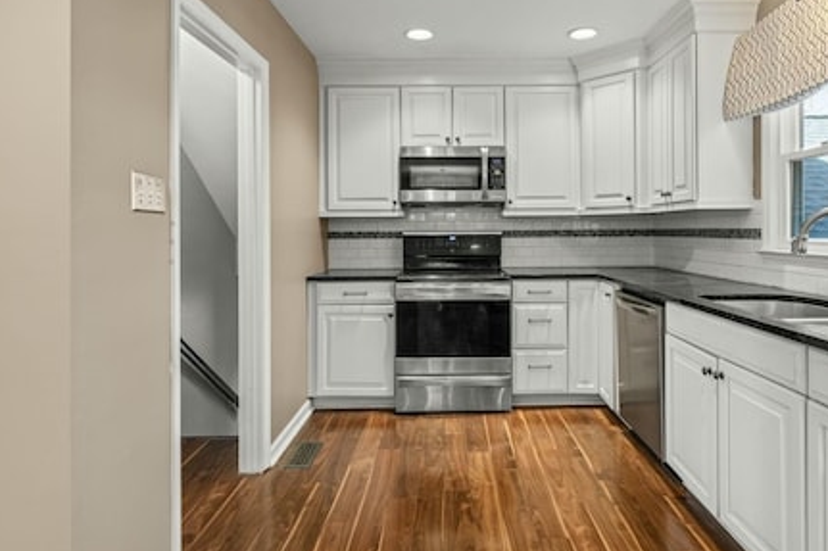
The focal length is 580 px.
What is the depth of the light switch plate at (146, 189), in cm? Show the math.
Edge pixels: (147, 173), (147, 212)
Physical size ≈ 11.8 cm
Size in pixels = 212 − 173 = 39 px
Distance from the camera = focal length × physical size / size in pixels = 580 × 11.8 / 39 = 175.5 cm
